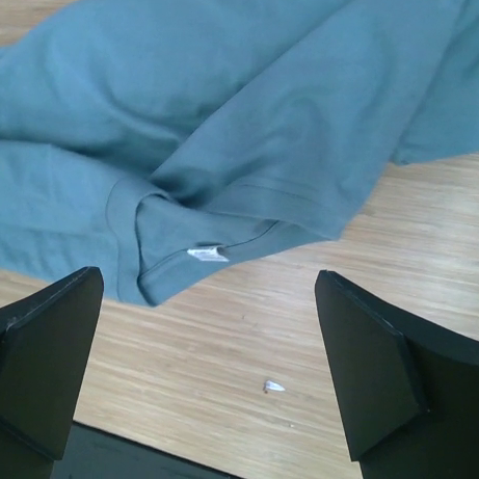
Prompt: how far the small white scrap at (270, 386) from gripper fingers
Reply in plain English.
Response: The distance from the fingertips to the small white scrap at (270, 386) is 21.4 cm.

Prompt: how far left or right do the fingers have to go to be in line with the cloth at (174, 117)
Reply in plain English.
Response: In the left-right direction, the cloth at (174, 117) is displaced from the claw by 2.7 cm left.

Prompt: How far back from the lens is the cloth at (174, 117)? Reply in plain English.
Response: In camera coordinates, the cloth at (174, 117) has a depth of 29.4 cm.

